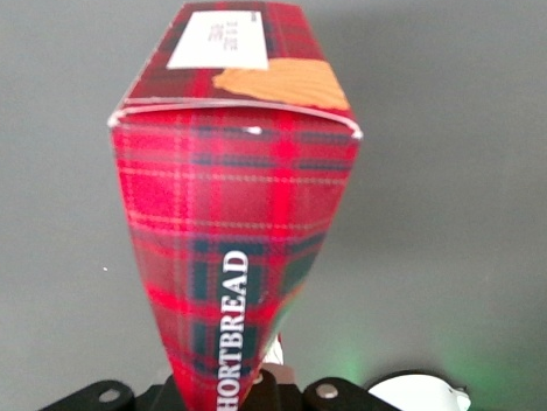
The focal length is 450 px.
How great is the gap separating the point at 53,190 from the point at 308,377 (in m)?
0.438

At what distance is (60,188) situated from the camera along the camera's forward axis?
481 millimetres

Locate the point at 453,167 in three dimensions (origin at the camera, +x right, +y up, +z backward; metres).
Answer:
(0.193, 0.041, -0.490)

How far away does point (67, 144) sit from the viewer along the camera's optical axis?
453mm

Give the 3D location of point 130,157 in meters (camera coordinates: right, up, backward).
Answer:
(-0.022, 0.008, -0.070)

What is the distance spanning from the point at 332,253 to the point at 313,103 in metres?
0.486

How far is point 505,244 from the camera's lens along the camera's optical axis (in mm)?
551

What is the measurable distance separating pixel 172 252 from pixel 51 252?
0.516 meters

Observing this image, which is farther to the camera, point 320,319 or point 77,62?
point 320,319

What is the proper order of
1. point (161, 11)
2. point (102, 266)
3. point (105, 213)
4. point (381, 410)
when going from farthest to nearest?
point (102, 266), point (105, 213), point (161, 11), point (381, 410)

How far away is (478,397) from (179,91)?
0.789m

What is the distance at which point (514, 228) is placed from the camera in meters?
0.538

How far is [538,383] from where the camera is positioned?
27.63 inches

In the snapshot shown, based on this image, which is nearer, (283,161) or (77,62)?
(283,161)

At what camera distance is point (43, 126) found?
0.442m

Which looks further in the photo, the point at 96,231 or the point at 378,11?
the point at 96,231

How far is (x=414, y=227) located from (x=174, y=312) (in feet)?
1.587

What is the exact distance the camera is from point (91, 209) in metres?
0.497

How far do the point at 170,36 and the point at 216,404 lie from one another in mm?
79

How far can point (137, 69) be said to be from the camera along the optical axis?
41.7cm

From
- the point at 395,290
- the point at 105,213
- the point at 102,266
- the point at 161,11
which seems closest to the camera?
the point at 161,11

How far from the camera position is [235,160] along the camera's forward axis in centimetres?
6.9

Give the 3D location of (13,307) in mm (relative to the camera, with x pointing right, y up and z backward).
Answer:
(-333, -131, -571)
